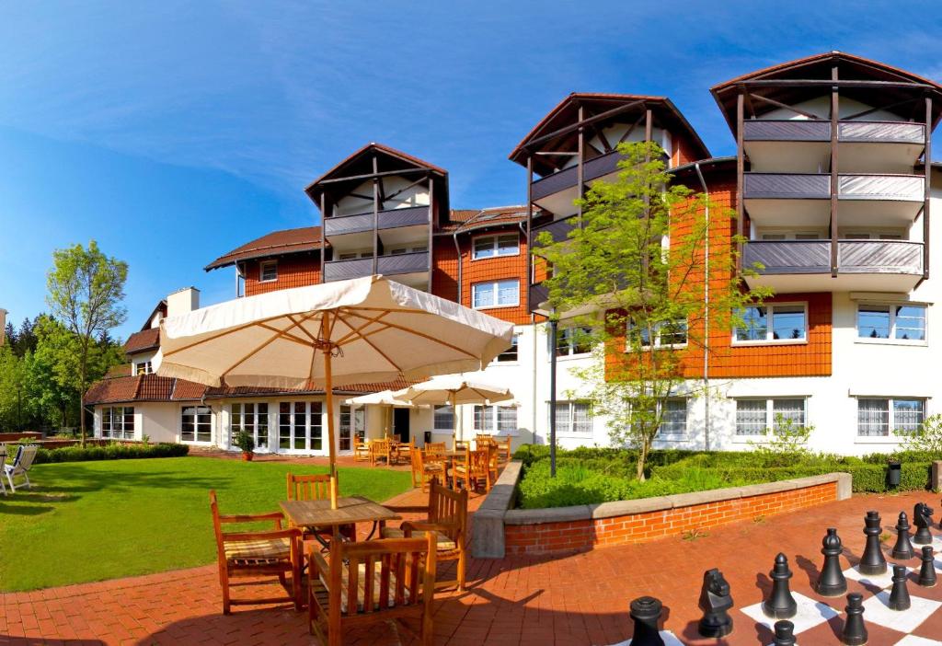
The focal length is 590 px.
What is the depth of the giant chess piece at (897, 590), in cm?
509.4
